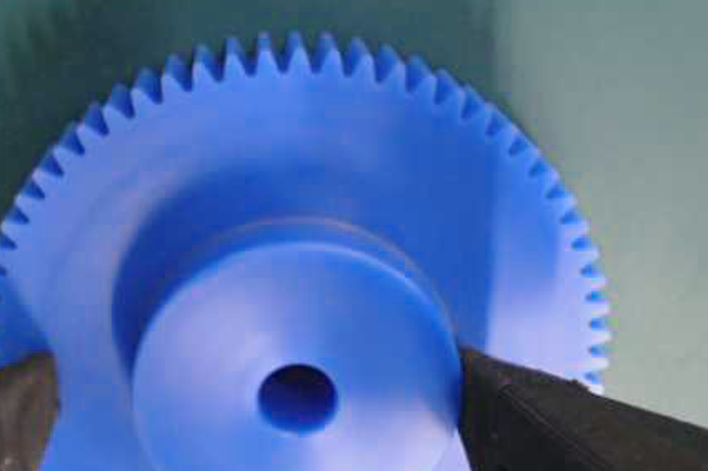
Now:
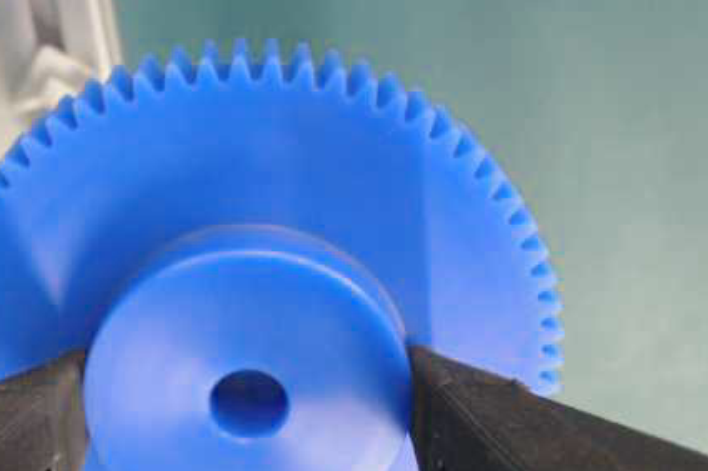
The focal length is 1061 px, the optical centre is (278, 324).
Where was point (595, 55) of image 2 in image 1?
[648, 146]
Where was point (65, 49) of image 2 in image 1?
out of view
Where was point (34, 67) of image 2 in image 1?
out of view
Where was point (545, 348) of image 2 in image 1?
moved
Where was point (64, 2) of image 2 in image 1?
out of view
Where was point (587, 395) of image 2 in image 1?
out of view
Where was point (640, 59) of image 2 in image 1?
out of view
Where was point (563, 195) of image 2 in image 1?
hidden
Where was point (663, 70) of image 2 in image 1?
out of view
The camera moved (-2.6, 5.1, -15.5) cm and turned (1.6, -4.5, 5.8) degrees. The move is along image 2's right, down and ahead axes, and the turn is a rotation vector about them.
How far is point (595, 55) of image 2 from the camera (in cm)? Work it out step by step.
Match in image 1: (648, 146)
Lens distortion: small
With the camera's turn undone = (648, 146) rotated by (-1.6, 4.5, -5.8) degrees = (723, 130)
Disparity in x = 723 − 595 = 128 px
Pixels from centre = 723 − 278 = 445 px
Depth = (focal length × move right − pixels from centre × move ahead) / disparity = (1061 × (-2.6) − 445 × (-15.5)) / 128 = (-2758.6 − (-6897.5)) / 128 = 4138.9 / 128 = 32.3 cm
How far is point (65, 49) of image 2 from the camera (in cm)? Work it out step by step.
Match in image 1: out of view, so can't triangulate
Estimated depth ≈ 29.7 cm
